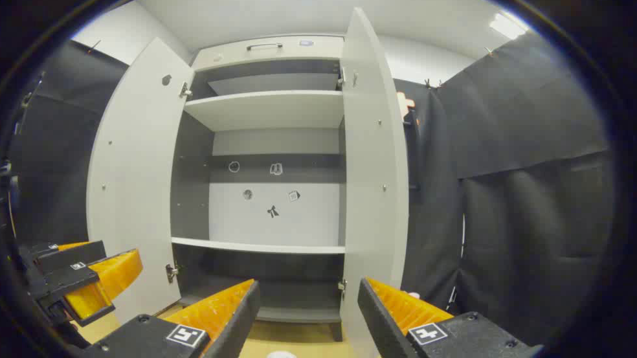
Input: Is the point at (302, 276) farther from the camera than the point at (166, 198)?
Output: Yes
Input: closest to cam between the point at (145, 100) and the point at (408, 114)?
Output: point at (145, 100)
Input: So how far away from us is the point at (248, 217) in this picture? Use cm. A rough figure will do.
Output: 73
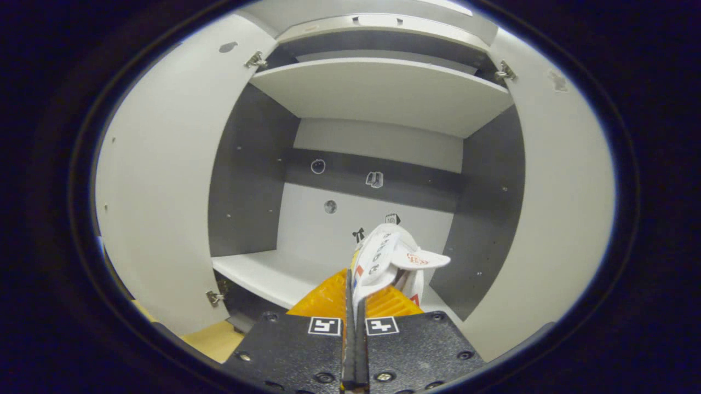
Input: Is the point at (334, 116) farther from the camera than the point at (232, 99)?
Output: Yes
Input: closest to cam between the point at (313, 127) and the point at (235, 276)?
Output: point at (235, 276)
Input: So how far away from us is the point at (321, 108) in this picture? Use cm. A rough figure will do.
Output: 40
